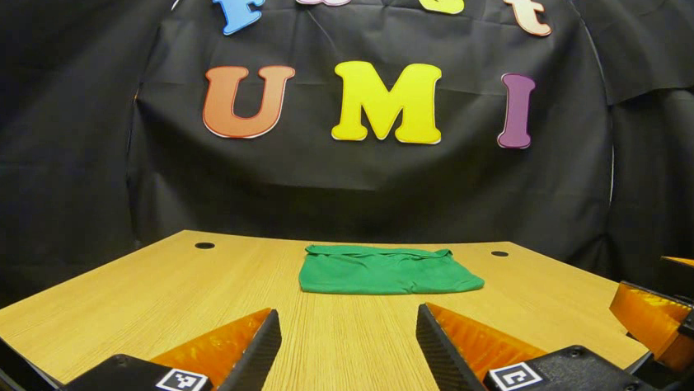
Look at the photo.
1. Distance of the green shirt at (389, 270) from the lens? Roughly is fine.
approximately 515 mm
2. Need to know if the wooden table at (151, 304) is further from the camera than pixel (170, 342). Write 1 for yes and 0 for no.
1
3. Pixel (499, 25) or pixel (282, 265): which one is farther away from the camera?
pixel (499, 25)
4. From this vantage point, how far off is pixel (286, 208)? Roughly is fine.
approximately 814 mm
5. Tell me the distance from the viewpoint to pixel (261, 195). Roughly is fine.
approximately 808 mm
